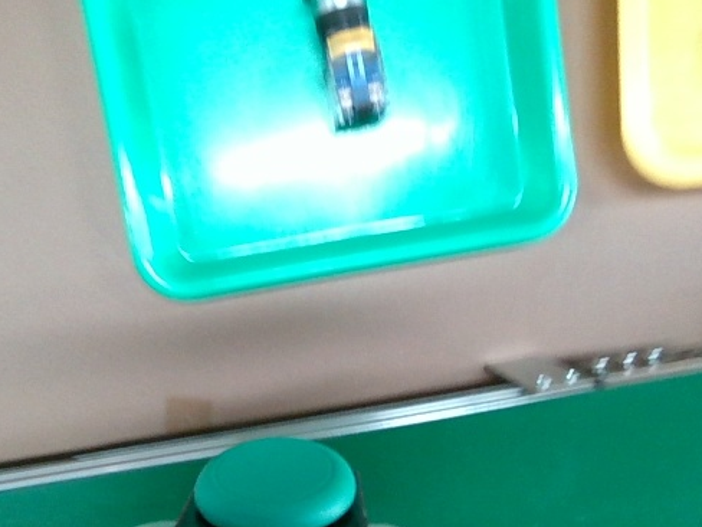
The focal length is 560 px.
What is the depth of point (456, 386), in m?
0.349
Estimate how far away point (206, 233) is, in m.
0.332
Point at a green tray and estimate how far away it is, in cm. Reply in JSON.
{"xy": [248, 197], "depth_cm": 33.0}
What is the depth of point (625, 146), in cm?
33.4
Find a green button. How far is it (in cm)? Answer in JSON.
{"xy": [266, 487], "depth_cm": 13.1}
